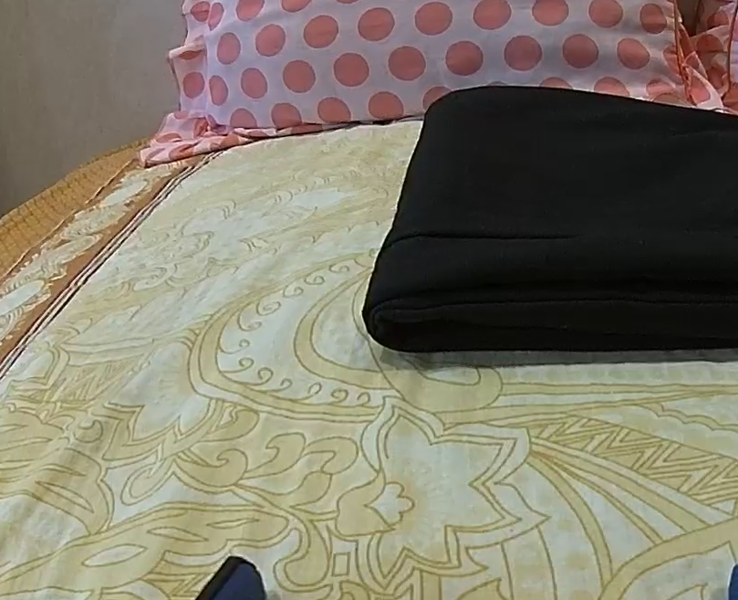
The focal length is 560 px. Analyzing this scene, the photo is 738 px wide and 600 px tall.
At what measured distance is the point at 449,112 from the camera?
0.29 meters

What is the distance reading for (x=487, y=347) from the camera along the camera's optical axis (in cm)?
17.0

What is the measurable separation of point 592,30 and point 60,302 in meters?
0.40

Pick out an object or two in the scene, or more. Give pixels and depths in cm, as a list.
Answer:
- yellow patterned sheet (501, 509): 12.1 cm

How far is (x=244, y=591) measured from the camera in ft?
0.33

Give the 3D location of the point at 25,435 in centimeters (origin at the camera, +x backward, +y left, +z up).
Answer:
(-17.7, 13.1, -4.1)

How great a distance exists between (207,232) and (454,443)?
20.8cm

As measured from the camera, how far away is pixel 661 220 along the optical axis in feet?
0.65

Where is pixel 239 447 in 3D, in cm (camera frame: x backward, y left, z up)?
(-15.3, 3.8, -4.0)

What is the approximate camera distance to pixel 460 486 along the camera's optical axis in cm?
12.9

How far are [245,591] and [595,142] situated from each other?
0.26 metres

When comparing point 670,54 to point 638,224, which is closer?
point 638,224

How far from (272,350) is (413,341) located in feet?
0.17

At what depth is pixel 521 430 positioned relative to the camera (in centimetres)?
14.1

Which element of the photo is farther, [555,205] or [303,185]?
[303,185]

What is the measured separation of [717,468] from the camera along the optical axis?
11.7cm

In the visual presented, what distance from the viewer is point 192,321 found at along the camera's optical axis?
0.22 metres

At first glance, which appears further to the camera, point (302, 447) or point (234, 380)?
point (234, 380)
